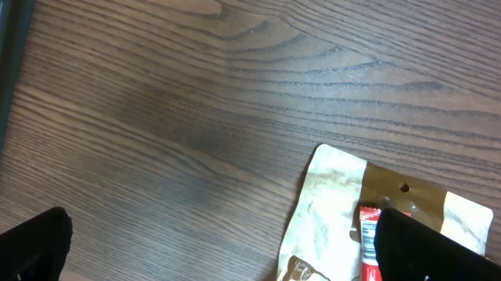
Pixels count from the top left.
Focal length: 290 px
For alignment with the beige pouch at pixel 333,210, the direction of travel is right.
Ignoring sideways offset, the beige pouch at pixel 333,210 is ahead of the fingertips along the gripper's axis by 11.7 cm.
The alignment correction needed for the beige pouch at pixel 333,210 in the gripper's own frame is 9.9 cm right and 10.4 cm down.
